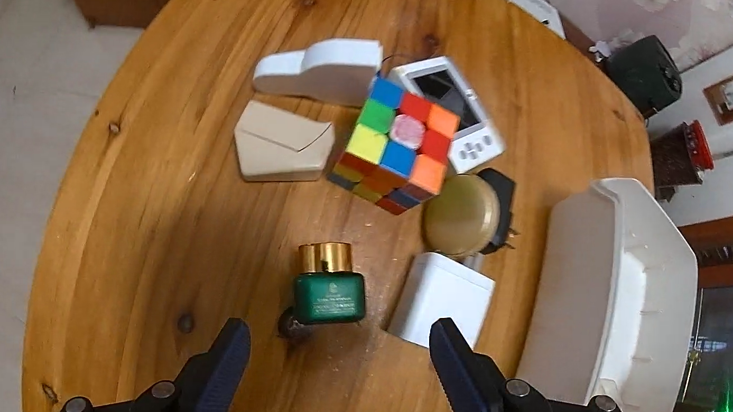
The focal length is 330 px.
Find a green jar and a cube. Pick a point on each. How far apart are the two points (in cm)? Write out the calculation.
Green jar: pixel (328, 291), depth ≈ 16.2 cm
Cube: pixel (393, 162), depth ≈ 16.1 cm
Difference in the image plane ≈ 7.3 cm
Depth difference = 16.2 - 16.1 = 0.1 cm
Distance = √(difference in the image plane² + depth difference²) = √(7.3² + 0.1²) = 7.3 cm
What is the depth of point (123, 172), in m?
0.18
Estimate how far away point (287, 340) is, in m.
0.19
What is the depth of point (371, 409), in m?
0.20
